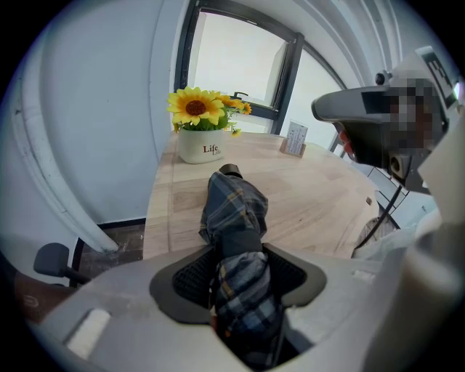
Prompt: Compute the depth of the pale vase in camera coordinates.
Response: The depth is 224 millimetres.

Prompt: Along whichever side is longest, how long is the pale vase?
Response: I'd put the pale vase at 110 millimetres.

